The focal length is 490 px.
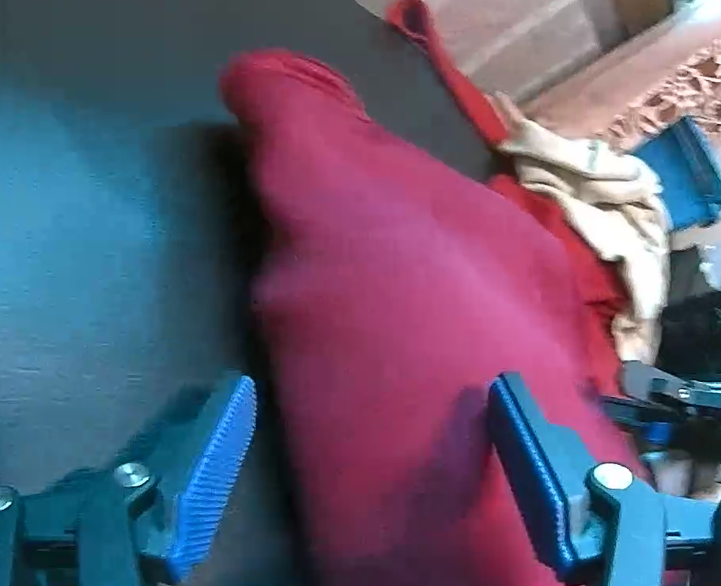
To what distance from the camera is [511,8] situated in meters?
0.633

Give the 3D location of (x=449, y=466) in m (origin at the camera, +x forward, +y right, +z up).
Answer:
(0.118, 0.022, -0.046)

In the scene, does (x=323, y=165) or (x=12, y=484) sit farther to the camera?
(x=323, y=165)

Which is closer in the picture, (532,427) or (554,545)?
(554,545)

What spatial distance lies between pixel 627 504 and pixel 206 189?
178 millimetres

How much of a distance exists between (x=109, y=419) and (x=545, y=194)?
1.650 feet

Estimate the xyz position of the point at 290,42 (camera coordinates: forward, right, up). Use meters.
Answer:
(0.290, -0.049, 0.167)

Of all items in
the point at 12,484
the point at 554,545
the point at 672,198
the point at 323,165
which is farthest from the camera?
the point at 672,198

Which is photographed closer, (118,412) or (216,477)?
(216,477)

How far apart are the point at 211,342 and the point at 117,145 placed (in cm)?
8.1

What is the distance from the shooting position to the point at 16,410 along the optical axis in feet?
0.325

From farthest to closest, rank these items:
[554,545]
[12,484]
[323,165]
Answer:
[323,165], [12,484], [554,545]

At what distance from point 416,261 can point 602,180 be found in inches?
18.38

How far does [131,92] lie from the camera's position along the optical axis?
0.560 ft

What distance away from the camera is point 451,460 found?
11.9cm

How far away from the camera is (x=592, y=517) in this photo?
72 mm

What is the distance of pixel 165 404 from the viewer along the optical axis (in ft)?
0.448

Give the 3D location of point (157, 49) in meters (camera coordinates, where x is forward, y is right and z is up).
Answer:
(0.192, -0.098, 0.112)

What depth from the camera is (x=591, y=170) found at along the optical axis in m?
0.499

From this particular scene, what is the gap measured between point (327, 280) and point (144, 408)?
6.8 centimetres

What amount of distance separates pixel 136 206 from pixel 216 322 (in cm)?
5.0

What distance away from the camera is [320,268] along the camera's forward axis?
149 mm

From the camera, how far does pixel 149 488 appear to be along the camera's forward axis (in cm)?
7.2
